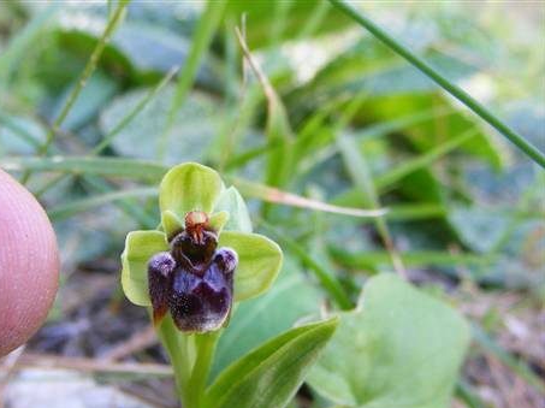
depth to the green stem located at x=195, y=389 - 8.7 cm
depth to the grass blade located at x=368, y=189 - 12.2 cm
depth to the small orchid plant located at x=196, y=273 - 8.1 cm
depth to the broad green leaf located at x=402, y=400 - 9.7 cm
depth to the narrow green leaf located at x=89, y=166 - 10.2 cm
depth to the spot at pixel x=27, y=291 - 7.9 cm
